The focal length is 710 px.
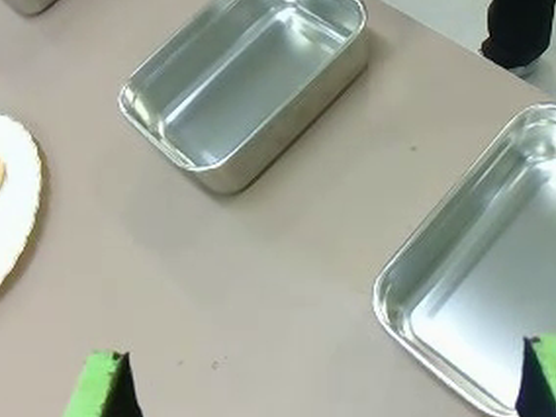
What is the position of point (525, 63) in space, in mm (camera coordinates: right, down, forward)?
(563, -325, 1515)

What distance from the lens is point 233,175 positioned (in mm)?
500

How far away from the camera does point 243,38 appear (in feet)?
1.945

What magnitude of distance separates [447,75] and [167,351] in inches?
11.58

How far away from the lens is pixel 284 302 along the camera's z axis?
48.5 cm

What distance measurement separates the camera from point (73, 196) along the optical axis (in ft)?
1.896

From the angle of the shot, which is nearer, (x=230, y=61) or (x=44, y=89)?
(x=230, y=61)

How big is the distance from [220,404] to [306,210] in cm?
15.1

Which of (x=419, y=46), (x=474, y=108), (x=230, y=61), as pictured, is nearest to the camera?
(x=474, y=108)

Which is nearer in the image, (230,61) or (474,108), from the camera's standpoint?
(474,108)

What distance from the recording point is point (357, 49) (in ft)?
1.682

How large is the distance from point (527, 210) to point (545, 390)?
352 mm

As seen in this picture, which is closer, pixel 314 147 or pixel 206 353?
pixel 206 353

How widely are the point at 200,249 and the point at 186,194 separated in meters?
0.050

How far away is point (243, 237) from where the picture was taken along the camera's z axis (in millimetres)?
516

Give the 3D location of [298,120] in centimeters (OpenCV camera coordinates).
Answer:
(1.5, -6.5, 51.7)

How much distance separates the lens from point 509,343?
42.8 centimetres

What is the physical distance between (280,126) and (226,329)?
14.9 cm

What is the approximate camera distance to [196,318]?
0.498m

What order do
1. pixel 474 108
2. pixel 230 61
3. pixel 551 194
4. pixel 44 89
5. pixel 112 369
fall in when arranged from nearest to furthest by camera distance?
pixel 112 369
pixel 551 194
pixel 474 108
pixel 230 61
pixel 44 89

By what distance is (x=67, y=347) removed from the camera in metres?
0.516

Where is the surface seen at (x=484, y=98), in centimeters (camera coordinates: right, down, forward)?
(15.4, -8.1, 50.9)

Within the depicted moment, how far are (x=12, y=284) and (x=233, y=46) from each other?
275mm
